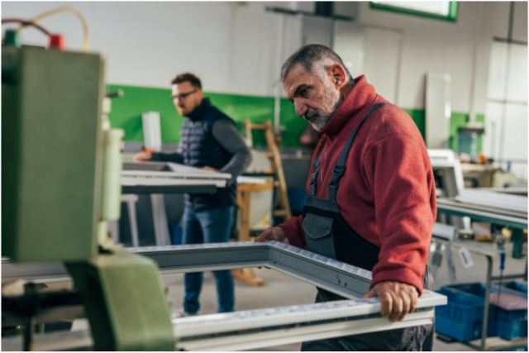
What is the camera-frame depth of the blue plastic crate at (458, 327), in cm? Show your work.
Edges: (435, 325), (481, 332)
True span across the view ≈ 29.8 cm
Span in pixels = √((481 − 435)² + (332 − 325)²) = 47 px
Focal length ≈ 510 px
Distance from the camera = focal length × true span ÷ span in pixels = 510 × 29.8 ÷ 47 = 323.4 cm
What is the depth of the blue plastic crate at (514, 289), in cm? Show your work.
Edges: (503, 284), (527, 291)
True span across the view ≈ 17.5 cm
Span in pixels = √((527 − 503)² + (291 − 284)²) = 25 px
Distance from the camera = focal length × true span ÷ span in pixels = 510 × 17.5 ÷ 25 = 357.0 cm
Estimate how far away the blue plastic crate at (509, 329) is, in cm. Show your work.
Edges: (495, 330), (527, 329)
True span across the view ≈ 20.4 cm
Span in pixels = √((527 − 495)² + (330 − 329)²) = 32 px
Distance from the camera = focal length × true span ÷ span in pixels = 510 × 20.4 ÷ 32 = 325.1 cm
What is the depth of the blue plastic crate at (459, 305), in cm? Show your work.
Edges: (436, 307), (483, 307)
True span across the view ≈ 30.1 cm
Span in pixels = 483 − 436 = 47 px
Distance from the camera = focal length × true span ÷ span in pixels = 510 × 30.1 ÷ 47 = 326.6 cm
